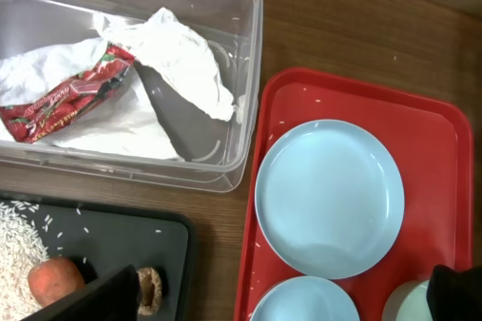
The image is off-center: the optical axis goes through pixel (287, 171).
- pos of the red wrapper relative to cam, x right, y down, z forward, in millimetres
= [-229, -48, 278]
